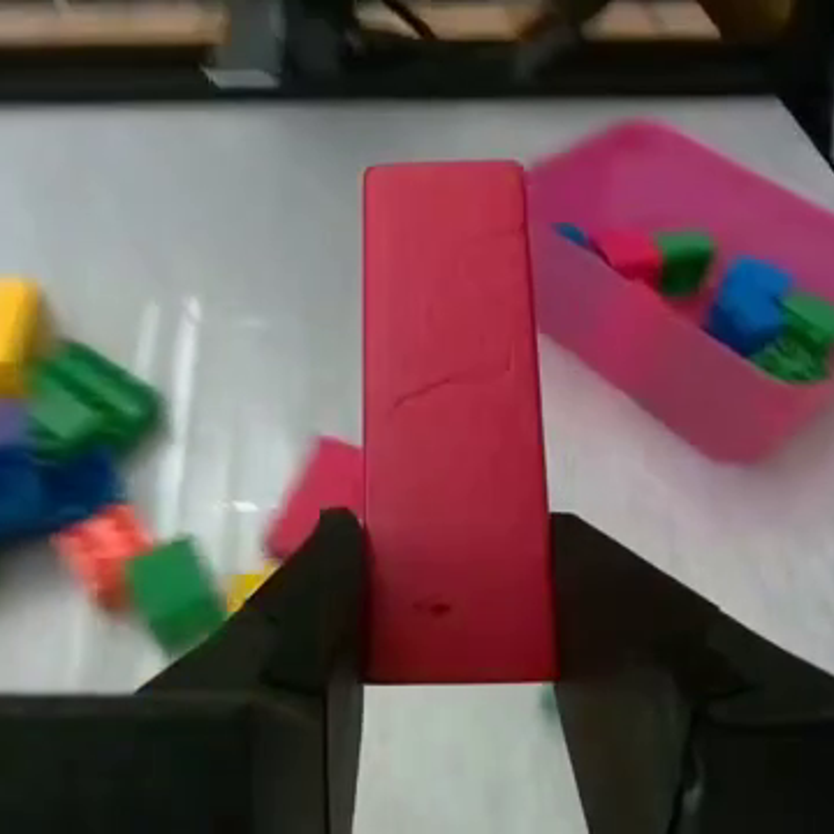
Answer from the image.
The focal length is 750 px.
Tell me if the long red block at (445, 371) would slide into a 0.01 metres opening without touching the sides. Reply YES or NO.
NO
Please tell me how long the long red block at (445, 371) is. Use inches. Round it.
3 inches
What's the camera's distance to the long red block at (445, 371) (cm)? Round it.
10 centimetres
